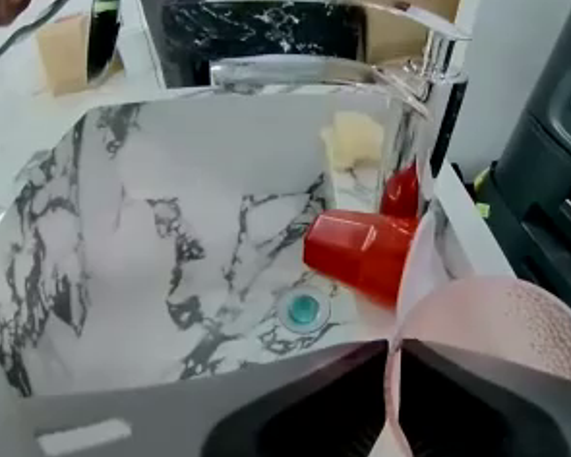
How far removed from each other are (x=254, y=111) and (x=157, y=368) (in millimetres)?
345

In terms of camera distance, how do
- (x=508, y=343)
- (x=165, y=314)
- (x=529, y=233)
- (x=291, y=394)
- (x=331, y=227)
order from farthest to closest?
(x=529, y=233)
(x=165, y=314)
(x=331, y=227)
(x=508, y=343)
(x=291, y=394)

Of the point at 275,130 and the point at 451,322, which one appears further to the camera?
the point at 275,130

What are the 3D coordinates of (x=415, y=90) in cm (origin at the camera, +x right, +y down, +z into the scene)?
(7.1, -8.2, 14.8)

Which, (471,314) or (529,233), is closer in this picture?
(471,314)

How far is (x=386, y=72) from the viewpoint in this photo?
158 mm

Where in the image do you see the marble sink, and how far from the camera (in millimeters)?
(132, 219), 503 millimeters

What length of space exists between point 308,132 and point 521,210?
46.4 centimetres

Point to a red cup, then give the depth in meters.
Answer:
(355, 252), 0.190 meters

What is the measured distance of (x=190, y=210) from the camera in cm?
50.6

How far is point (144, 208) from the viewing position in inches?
20.33

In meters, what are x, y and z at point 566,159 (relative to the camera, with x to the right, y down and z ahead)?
(0.461, -0.114, 0.330)

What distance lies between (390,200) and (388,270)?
51mm

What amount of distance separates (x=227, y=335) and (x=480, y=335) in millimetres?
307

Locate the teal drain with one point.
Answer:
(300, 310)

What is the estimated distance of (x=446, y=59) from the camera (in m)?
0.13

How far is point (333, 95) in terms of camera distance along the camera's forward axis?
0.38 m

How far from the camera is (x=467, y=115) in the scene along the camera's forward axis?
0.65 metres

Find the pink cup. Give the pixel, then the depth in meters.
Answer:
(511, 330), 0.109 meters

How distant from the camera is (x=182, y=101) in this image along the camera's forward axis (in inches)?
15.57

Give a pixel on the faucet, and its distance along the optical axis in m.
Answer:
(432, 88), 0.140 m

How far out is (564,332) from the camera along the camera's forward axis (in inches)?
3.65
